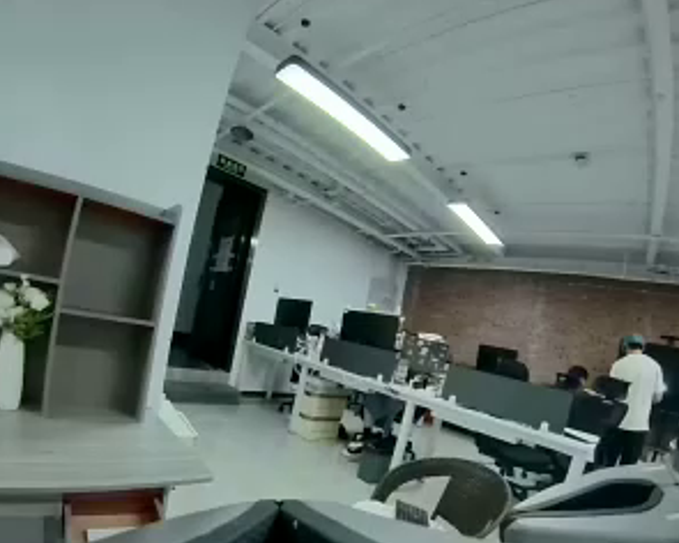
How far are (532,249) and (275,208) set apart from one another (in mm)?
3629

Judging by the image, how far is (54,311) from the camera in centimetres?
62.1

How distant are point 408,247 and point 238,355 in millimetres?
3120

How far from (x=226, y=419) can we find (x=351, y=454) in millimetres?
1221

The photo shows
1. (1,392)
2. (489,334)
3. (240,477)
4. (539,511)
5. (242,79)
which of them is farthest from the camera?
(489,334)

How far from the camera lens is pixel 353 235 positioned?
520.3cm

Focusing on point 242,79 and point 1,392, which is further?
point 242,79

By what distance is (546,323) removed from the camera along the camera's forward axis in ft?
14.963

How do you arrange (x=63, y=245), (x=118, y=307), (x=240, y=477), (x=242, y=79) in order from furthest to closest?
(x=242, y=79)
(x=240, y=477)
(x=118, y=307)
(x=63, y=245)

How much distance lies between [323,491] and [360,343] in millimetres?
1231

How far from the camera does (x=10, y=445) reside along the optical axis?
41.7 cm

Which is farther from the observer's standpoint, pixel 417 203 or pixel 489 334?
pixel 489 334

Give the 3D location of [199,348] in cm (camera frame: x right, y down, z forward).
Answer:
(-182.9, 98.2, 419.4)

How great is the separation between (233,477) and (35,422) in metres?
1.653

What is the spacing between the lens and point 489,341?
495.4 centimetres

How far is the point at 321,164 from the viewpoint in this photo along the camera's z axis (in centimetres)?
359.2

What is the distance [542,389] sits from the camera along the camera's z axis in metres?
1.811

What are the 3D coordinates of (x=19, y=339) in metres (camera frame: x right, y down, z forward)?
(-0.733, 0.128, 0.585)

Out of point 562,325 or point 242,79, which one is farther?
point 562,325

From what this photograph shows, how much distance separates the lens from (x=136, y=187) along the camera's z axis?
2.866 ft

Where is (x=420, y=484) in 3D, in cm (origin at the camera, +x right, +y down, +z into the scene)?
(70.7, 167.5, 246.9)

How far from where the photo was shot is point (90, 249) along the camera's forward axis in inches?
30.52

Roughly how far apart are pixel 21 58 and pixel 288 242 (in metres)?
3.777
